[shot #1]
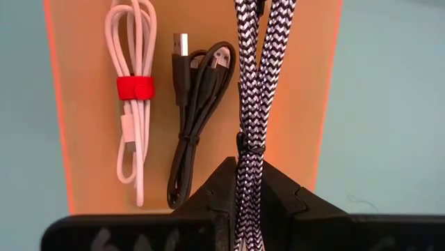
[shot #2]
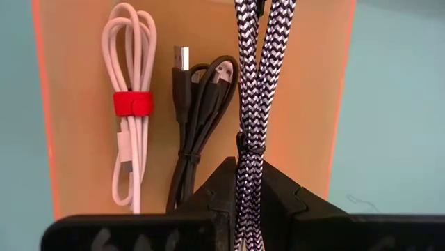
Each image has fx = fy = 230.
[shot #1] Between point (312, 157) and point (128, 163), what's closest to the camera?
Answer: point (128, 163)
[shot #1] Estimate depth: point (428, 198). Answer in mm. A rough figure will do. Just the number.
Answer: 249
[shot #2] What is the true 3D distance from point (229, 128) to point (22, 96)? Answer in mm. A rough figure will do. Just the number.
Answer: 138
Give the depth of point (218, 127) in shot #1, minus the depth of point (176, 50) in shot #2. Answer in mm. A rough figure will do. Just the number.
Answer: 48
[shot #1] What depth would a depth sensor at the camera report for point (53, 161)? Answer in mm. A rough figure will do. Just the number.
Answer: 164
